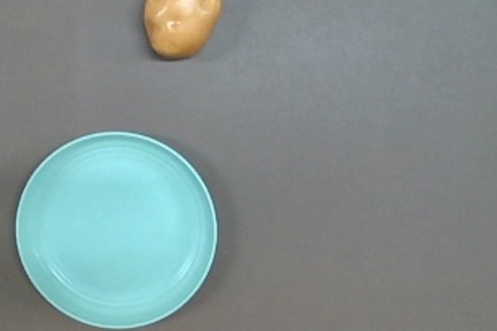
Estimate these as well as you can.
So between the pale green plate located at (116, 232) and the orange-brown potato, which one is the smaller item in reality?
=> orange-brown potato
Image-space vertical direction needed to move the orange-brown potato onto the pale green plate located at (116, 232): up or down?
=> down
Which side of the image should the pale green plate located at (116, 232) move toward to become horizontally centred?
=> right
